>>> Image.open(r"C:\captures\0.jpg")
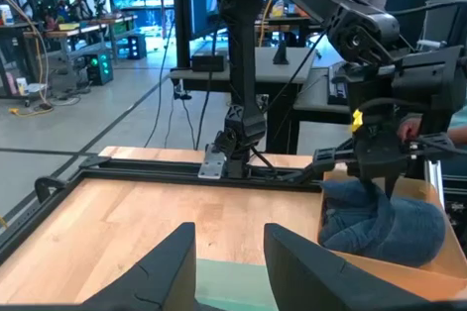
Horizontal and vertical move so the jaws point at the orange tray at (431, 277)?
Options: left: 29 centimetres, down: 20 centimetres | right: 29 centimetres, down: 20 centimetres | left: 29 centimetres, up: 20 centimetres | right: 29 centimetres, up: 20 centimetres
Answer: right: 29 centimetres, down: 20 centimetres
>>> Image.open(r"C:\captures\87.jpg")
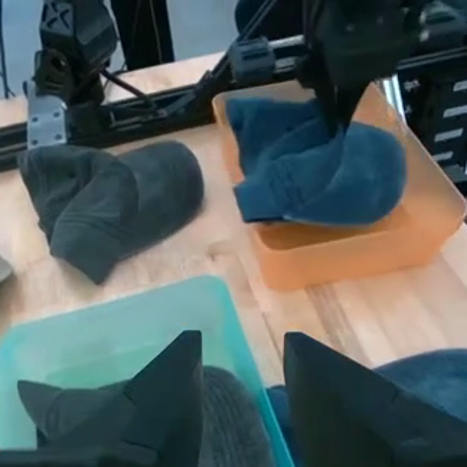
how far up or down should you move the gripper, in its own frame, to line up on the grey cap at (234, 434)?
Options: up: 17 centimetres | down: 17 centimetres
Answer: down: 17 centimetres
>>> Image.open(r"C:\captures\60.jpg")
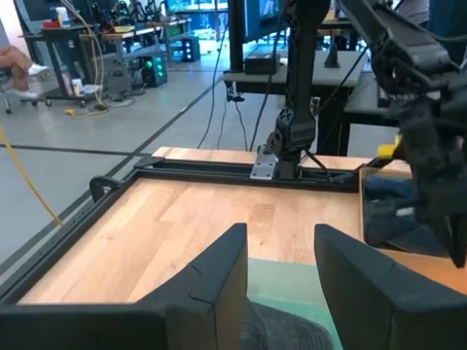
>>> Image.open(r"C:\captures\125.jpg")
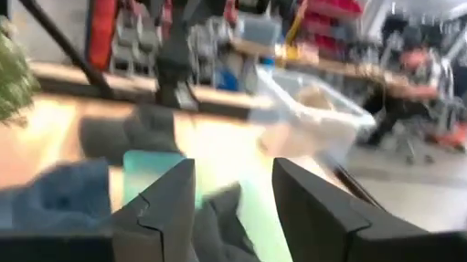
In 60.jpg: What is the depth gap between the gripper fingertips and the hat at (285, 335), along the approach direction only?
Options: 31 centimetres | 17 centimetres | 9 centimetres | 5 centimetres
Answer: 17 centimetres
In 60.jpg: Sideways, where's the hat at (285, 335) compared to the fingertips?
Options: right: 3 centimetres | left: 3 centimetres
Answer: right: 3 centimetres
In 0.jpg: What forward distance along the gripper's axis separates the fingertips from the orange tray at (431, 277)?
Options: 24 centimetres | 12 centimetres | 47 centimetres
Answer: 24 centimetres
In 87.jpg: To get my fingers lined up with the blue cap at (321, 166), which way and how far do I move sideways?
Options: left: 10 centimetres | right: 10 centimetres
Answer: right: 10 centimetres
